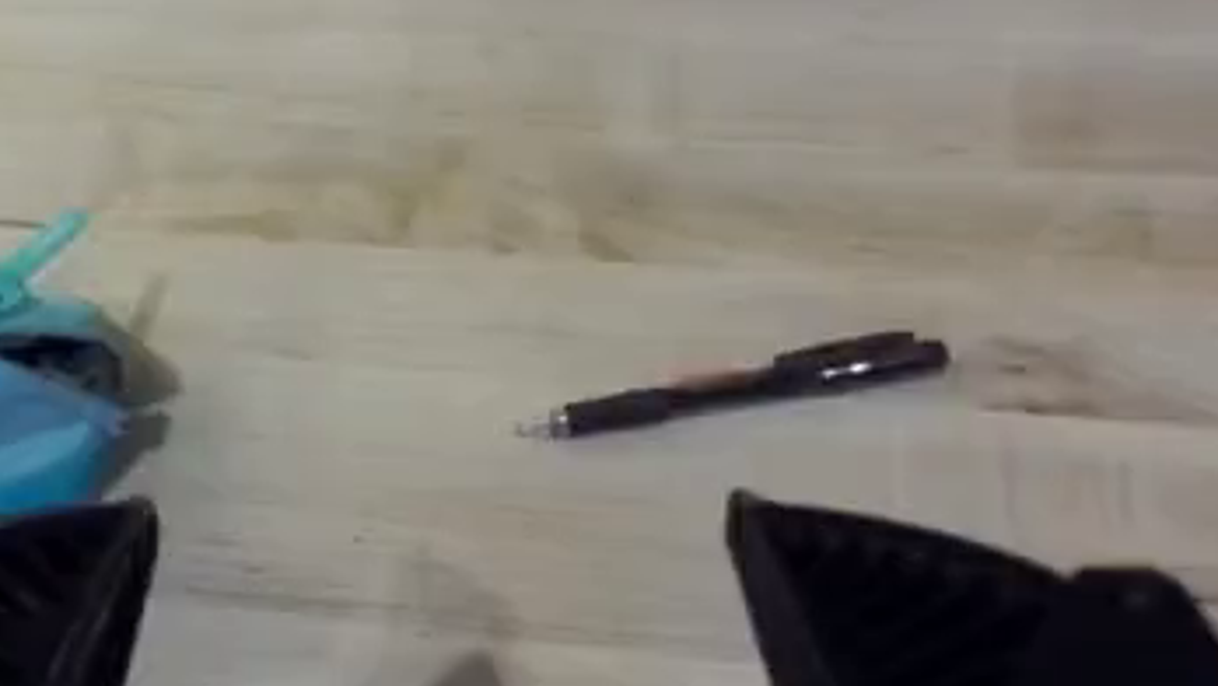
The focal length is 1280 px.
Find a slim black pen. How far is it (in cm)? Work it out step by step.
Pixel: (743, 383)
Edge pixels: (522, 429), (948, 344)
Span in the image = sqrt((948 - 522)^2 + (429 - 344)^2) = 434 px
True span: about 14.3 cm
Distance = focal length * true span / span in the image = 1280 * 14.3 / 434 = 42.2 cm
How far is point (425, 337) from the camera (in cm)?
45.3
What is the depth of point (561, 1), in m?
0.491
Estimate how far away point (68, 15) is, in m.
0.514
